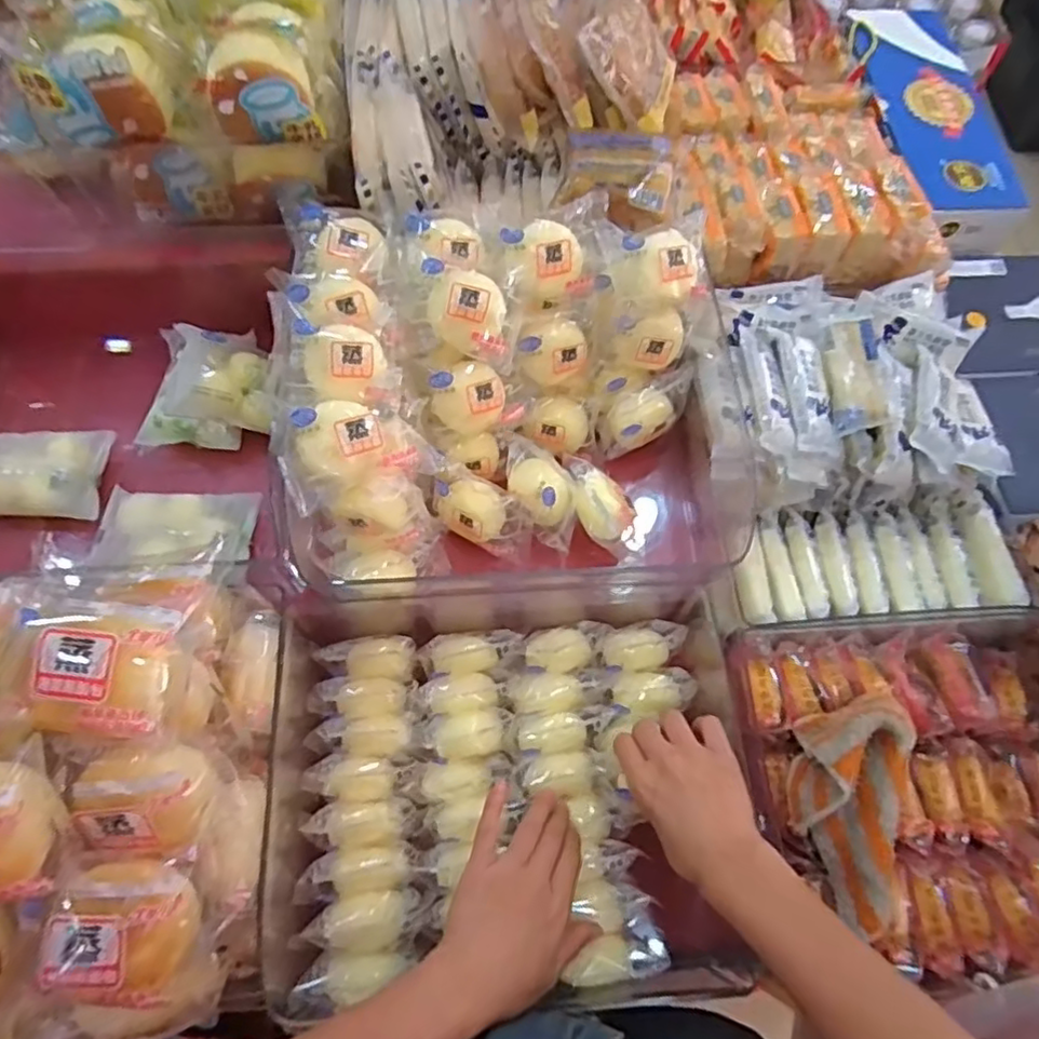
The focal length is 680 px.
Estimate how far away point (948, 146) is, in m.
0.816
